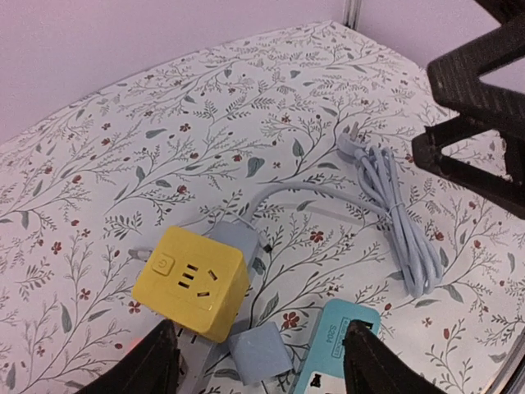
If someone pokes the left side of the yellow cube socket at (194, 281) from the camera's perspective, does it slide farther or closer with respect to the teal power strip at (321, 373)?
Options: farther | closer
closer
Suppose the robot is aiming for the teal power strip at (321, 373) but is positioned above the yellow cube socket at (194, 281) by mistake. To fix this, should it move left or right?
Options: right | left
right
